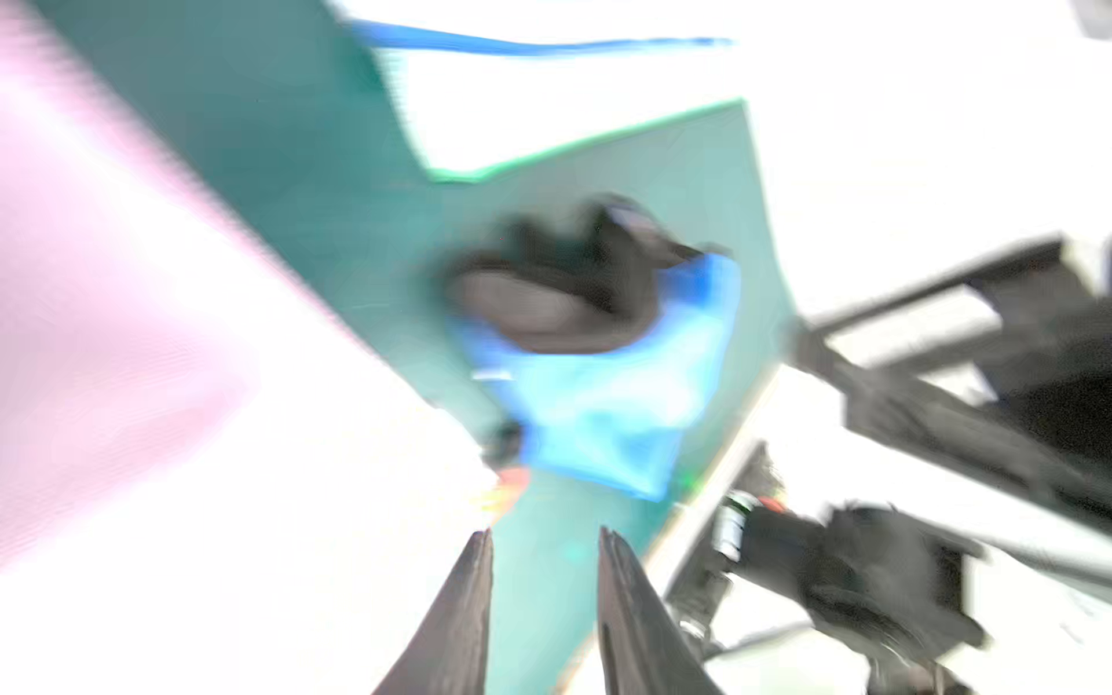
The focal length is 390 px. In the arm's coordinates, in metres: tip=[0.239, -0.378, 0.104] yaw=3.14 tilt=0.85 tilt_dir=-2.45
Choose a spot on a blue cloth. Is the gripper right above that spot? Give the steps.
Blue cloth: at (604, 411)
Where the gripper would land: (410, 474)
Error right in the image: about 0.090 m
Error up in the image: about 0.019 m
Image right, in the arm's axes = (cos(yaw), sin(yaw)) = (cos(3.14), sin(3.14)) = (-1.000, 0.002)
Image up, in the arm's axes = (-sin(yaw), cos(yaw)) = (-0.002, -1.000)
Move = error right * image right + error up * image up = 0.090 * (-1.000, 0.002) + 0.019 * (-0.002, -1.000) = (-0.090, -0.019) m
Target = tip + move = (0.239, -0.378) + (-0.090, -0.019) = (0.149, -0.397) m
Distance to move = sqrt((-0.090)^2 + (-0.019)^2) = 0.092 m
Lined up (within 0.02 m)? 0.092 >= 0.02, so no
